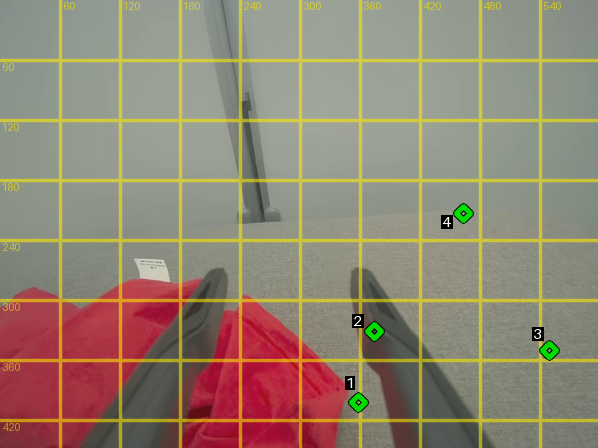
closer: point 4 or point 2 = point 2
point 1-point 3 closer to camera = point 1
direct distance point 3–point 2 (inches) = 9.4
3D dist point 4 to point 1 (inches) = 13.4
